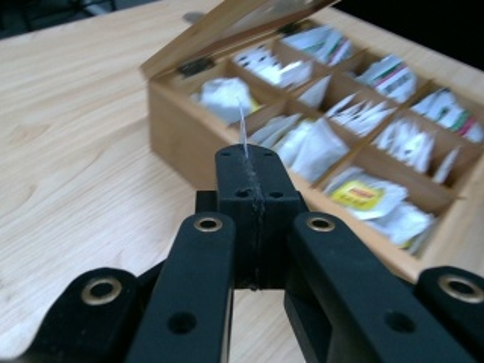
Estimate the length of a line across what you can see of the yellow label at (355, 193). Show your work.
Physical size: about 2.4 cm
Opposite edges: (340, 189), (377, 201)
Size in the image = sqrt((377 - 340)^2 + (201 - 189)^2) = 39 px
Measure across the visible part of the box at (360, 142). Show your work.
Physical size: about 22.0 cm
Opposite edges: (167, 46), (474, 200)
Size in the image = sqrt((474 - 167)^2 + (200 - 46)^2) = 343 px
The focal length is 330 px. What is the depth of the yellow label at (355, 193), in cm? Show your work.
Distance = focal length * physical size / size in the image = 330 * 2.4 / 39 = 20.3 cm
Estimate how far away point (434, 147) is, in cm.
26.1
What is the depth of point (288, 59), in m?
0.324
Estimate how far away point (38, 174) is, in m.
0.273
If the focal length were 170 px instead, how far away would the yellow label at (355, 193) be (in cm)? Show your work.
Distance = focal length * physical size / size in the image = 170 * 2.4 / 39 = 10.5 cm
